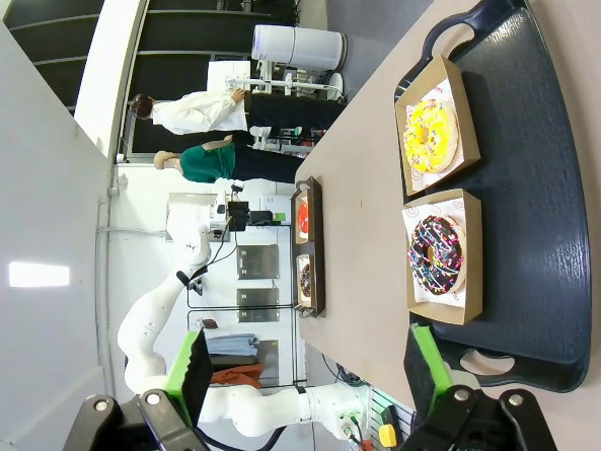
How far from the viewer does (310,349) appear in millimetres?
4080

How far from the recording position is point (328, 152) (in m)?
0.918

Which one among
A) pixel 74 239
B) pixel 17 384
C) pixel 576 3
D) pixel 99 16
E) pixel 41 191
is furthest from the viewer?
pixel 99 16

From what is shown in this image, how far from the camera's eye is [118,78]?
4.135 metres

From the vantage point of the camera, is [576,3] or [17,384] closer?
[576,3]

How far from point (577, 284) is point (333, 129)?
70.7 cm

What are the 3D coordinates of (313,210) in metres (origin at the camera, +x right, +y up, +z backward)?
(0.035, 0.040, -0.972)

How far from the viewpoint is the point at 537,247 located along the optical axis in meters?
0.291

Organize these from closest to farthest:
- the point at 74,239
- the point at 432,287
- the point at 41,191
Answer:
the point at 432,287, the point at 41,191, the point at 74,239

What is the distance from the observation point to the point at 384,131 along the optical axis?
2.004ft

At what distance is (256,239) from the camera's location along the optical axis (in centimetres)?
444.9

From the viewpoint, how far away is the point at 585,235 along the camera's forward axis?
233mm

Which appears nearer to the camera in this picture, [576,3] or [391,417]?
[576,3]

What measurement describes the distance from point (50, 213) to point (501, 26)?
3342 millimetres

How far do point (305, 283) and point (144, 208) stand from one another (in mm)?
3785

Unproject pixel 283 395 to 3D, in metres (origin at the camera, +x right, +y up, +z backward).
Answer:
(-0.051, -0.497, -0.997)

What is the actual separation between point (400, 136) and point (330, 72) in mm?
3146

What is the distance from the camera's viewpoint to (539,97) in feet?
0.917

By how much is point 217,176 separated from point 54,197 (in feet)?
4.928

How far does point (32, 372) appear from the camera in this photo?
210.8cm

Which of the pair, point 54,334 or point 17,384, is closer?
point 17,384

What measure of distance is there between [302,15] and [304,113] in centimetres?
286.0

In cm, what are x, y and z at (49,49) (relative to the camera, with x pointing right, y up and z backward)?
(-351.9, 249.4, -388.6)
